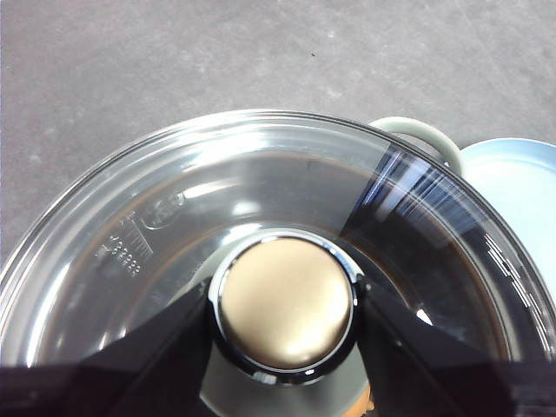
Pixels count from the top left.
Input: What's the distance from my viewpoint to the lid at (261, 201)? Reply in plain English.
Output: The lid at (261, 201) sits about 23.8 centimetres away.
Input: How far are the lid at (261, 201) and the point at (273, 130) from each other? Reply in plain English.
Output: About 4.3 centimetres.
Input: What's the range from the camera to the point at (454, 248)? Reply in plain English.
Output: 20.6 centimetres.
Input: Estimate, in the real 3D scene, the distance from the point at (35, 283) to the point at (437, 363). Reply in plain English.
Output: Just about 17.1 centimetres.
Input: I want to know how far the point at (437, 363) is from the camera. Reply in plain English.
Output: Maybe 8.0 centimetres.
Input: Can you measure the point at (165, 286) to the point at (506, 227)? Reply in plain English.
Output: Just about 18.4 centimetres.
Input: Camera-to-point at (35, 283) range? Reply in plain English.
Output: It's about 17.6 centimetres away.
